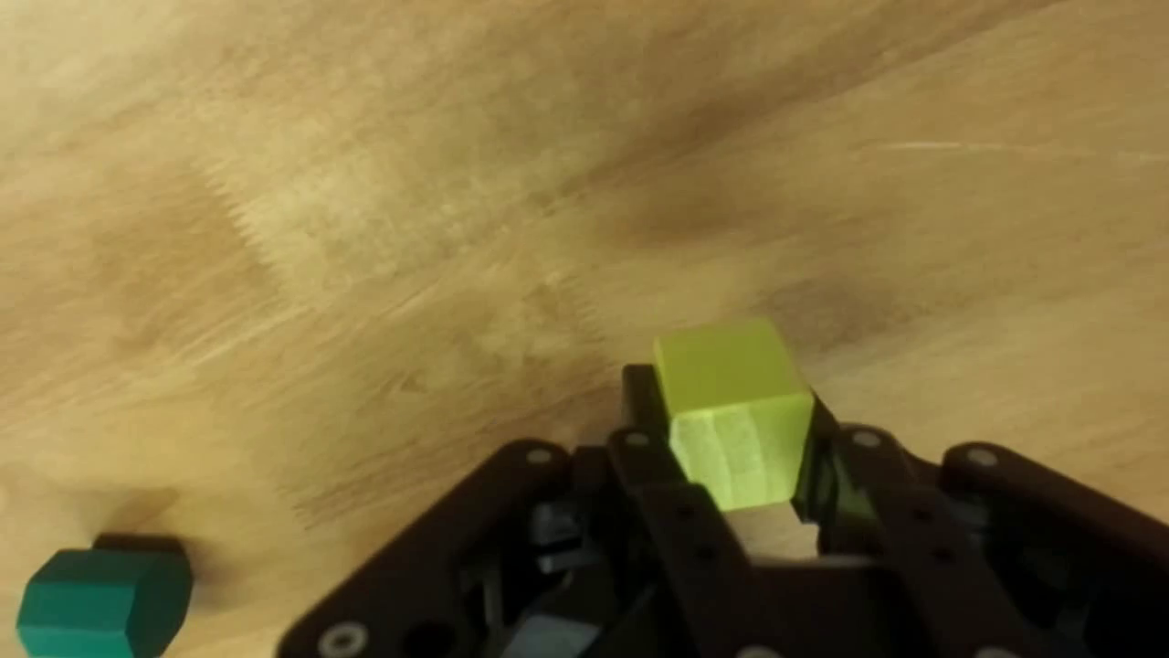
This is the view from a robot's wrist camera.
I'd like to know the width of the yellow block seen at (742, 451). (Unit: inches) Tell me briefly.
Somewhere near 1.2 in.
